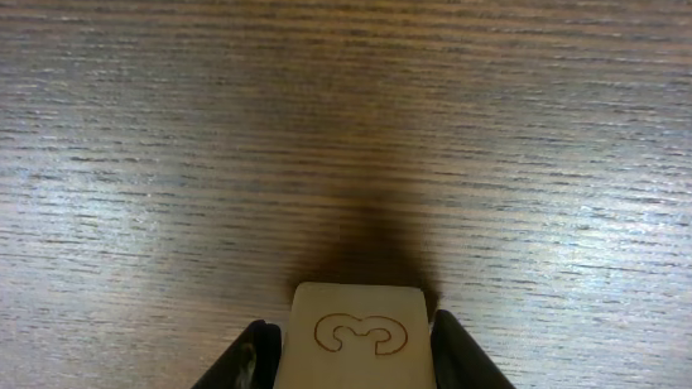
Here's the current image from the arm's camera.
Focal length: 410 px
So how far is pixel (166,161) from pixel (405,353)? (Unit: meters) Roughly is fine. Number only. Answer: 0.06
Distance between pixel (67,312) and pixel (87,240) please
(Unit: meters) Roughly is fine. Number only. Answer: 0.03
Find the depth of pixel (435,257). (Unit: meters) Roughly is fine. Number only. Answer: 0.09
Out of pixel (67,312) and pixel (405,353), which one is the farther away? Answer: pixel (67,312)
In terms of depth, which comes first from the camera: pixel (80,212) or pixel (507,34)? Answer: pixel (507,34)
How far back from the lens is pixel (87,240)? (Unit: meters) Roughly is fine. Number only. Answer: 0.10
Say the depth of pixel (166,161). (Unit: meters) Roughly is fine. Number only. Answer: 0.08
